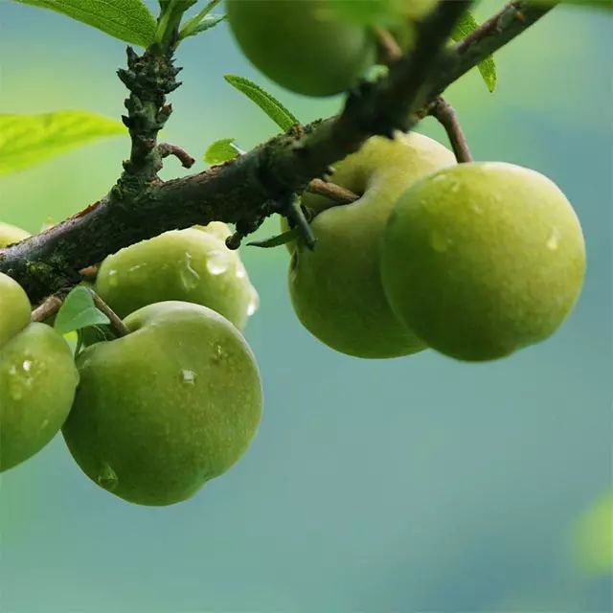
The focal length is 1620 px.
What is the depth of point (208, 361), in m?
0.352
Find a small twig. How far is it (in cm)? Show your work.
Position in the image: (452, 128)
Opposite edges: (438, 98), (467, 161)
Size in pixels = sqrt((467 - 438)^2 + (161 - 98)^2) = 69 px
Real size ≈ 1.4 cm
Depth = focal length * real size / size in pixels = 1620 * 1.4 / 69 = 32.9 cm
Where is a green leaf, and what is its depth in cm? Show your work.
Position in the image: (488, 61)
Opposite edges: (461, 17), (495, 88)
Size in pixels = sqrt((495 - 461)^2 + (88 - 17)^2) = 79 px
Real size ≈ 1.7 cm
Depth = focal length * real size / size in pixels = 1620 * 1.7 / 79 = 34.9 cm
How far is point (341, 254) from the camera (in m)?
0.349
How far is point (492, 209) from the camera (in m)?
0.312
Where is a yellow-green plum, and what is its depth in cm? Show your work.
Position in the image: (354, 250)
Opposite edges: (333, 348), (387, 139)
Size in pixels = sqrt((387 - 333)^2 + (348 - 139)^2) = 216 px
Real size ≈ 4.7 cm
Depth = focal length * real size / size in pixels = 1620 * 4.7 / 216 = 35.2 cm
